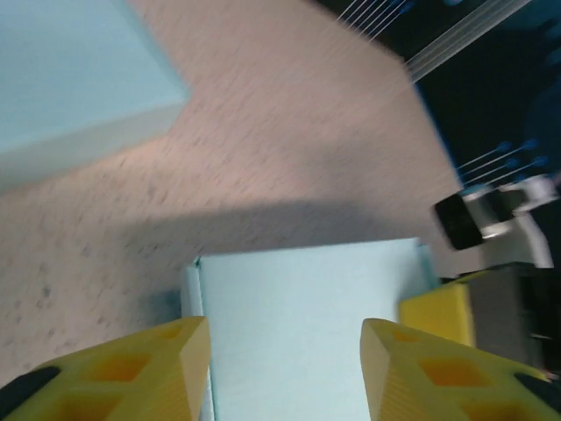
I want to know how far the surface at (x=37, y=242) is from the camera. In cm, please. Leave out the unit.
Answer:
17.1
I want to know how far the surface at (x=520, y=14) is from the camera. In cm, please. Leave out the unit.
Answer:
65.6
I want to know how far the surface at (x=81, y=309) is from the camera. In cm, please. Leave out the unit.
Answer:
17.2
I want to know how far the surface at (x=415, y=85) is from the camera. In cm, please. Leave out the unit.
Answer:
79.6
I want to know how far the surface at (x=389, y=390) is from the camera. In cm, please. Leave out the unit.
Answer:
7.1
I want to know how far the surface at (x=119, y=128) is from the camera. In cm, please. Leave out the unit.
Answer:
19.6
